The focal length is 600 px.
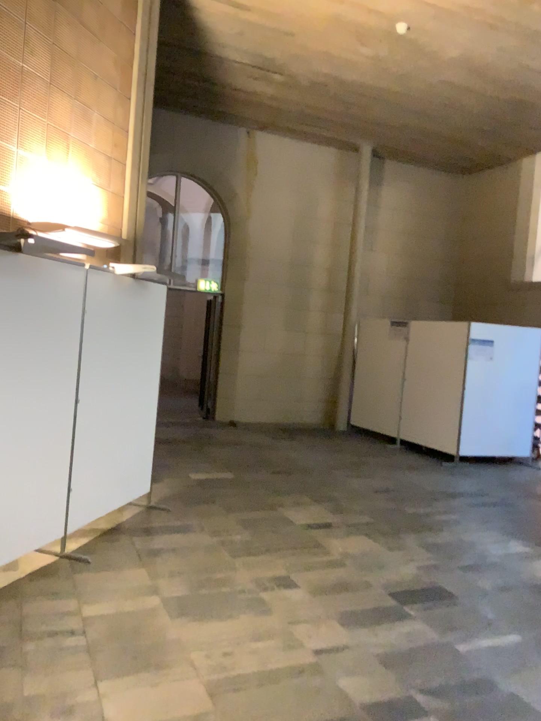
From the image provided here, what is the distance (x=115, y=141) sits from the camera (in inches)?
179

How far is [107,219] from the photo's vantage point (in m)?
4.50

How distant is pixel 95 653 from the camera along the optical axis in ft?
9.44

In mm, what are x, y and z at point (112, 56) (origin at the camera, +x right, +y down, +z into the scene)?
(-1169, -2211, 4445)

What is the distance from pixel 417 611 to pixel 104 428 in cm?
243

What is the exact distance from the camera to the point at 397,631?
336 centimetres

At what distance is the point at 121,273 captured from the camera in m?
4.29

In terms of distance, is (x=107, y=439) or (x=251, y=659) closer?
(x=251, y=659)

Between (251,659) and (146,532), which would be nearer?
(251,659)

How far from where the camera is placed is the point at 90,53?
4137 millimetres

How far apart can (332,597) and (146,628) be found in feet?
3.90

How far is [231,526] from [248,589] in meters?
1.13

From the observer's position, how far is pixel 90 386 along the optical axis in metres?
4.09

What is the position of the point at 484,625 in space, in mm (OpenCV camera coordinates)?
(1275, 1616, 3531)

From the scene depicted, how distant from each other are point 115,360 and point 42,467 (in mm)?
1017

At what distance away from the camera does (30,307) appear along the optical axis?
3436mm

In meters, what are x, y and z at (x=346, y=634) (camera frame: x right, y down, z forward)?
(0.42, 1.55, 3.28)

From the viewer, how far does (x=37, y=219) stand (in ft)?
12.3

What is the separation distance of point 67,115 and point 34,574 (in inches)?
116

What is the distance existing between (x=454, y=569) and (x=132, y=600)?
233 cm
